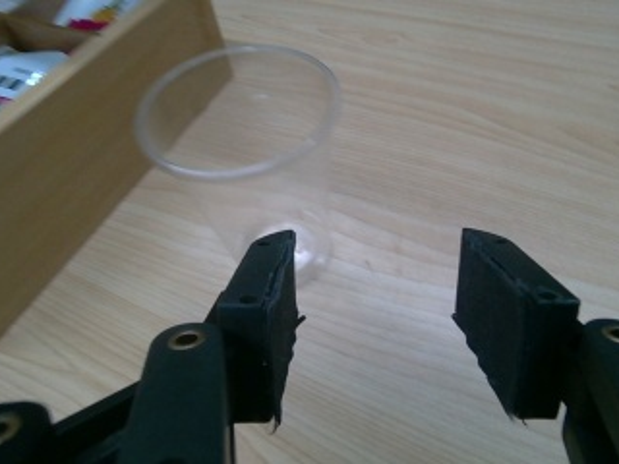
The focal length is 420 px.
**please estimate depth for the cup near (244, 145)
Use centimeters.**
23.9 cm.

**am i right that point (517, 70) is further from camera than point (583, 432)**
Yep.

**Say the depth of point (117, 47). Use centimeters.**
22.3 cm.

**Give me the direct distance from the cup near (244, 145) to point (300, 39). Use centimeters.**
14.7 cm.

